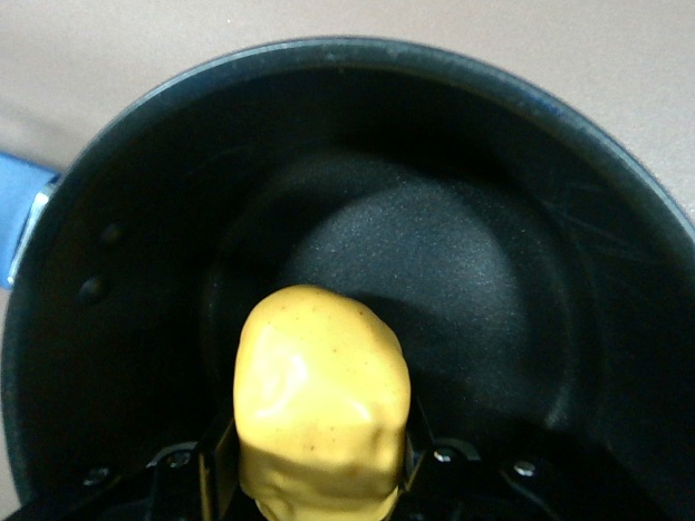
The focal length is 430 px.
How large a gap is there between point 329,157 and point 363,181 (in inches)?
0.61

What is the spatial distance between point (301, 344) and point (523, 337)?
0.084 metres

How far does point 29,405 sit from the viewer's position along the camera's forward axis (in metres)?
0.113

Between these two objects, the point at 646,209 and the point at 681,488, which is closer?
the point at 646,209

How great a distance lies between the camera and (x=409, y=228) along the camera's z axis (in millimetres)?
164

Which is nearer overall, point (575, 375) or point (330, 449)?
point (330, 449)

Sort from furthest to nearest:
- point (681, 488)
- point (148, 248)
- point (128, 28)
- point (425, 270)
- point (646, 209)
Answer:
point (128, 28) → point (425, 270) → point (148, 248) → point (681, 488) → point (646, 209)

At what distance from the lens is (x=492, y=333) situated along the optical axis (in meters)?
0.160

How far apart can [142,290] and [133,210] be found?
34mm

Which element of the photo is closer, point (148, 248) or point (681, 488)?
point (681, 488)

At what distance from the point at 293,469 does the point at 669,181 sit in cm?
15.5

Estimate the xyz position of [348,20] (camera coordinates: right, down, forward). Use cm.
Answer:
(0.0, -9.3, 16.6)

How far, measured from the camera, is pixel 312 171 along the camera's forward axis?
0.166 m

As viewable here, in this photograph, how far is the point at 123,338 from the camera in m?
0.142

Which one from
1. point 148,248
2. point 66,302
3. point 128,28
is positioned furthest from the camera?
point 128,28

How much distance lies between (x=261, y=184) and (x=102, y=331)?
7.3 centimetres

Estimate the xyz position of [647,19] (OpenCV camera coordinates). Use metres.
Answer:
(0.101, -0.081, 0.143)

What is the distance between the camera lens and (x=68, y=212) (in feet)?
0.341

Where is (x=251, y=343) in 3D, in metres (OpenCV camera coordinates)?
(-0.029, 0.025, 0.133)

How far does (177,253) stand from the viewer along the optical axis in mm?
156

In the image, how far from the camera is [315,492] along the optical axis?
4.95 inches

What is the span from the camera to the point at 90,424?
13.1 centimetres

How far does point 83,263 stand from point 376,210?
0.099 m
